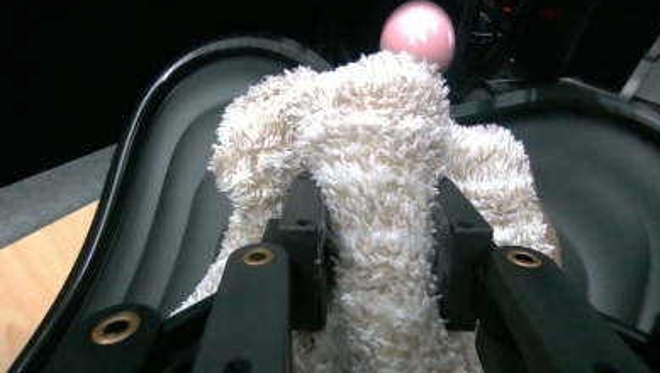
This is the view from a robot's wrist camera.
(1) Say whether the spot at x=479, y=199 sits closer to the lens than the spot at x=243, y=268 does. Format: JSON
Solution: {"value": false}
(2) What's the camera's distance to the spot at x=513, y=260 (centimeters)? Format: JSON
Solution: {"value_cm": 6.9}
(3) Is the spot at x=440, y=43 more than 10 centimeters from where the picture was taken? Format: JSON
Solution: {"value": true}
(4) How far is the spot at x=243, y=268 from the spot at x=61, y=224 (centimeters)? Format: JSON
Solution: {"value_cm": 42.6}
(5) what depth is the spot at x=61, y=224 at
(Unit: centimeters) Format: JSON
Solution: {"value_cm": 39.5}
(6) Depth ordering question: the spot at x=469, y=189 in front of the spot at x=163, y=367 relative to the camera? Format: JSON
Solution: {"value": false}
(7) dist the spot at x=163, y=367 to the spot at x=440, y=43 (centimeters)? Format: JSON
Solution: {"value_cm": 14.1}
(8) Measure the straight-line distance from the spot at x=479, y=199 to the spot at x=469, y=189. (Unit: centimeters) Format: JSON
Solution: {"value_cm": 0.4}
